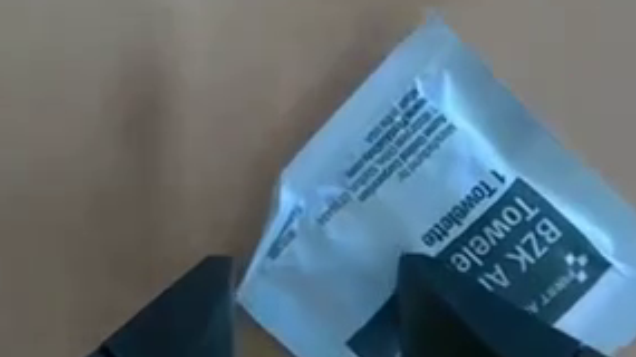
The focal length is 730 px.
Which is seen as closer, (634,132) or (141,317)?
(141,317)

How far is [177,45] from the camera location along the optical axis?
0.097 m

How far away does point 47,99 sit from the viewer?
0.097 metres

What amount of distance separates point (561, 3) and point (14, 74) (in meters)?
0.075

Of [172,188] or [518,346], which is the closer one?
[518,346]

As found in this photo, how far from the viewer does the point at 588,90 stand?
0.330 feet

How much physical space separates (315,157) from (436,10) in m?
0.026

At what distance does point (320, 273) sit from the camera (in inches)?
3.86

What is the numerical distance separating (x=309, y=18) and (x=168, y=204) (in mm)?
32

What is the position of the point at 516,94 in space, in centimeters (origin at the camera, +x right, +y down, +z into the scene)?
(2.7, -1.1, 10.0)

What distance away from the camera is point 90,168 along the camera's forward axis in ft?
0.324

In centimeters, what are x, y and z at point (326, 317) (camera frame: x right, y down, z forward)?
(0.1, 1.9, 9.9)

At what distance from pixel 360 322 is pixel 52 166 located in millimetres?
48

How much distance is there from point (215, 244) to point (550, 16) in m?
0.055

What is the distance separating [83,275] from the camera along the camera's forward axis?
0.101 metres

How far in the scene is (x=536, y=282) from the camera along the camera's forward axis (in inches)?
3.90

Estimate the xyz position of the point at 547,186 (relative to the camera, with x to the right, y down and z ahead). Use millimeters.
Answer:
(30, 1, 98)

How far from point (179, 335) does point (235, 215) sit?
2.7 centimetres

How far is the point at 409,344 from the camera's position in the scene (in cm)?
10.0

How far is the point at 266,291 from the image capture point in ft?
0.322
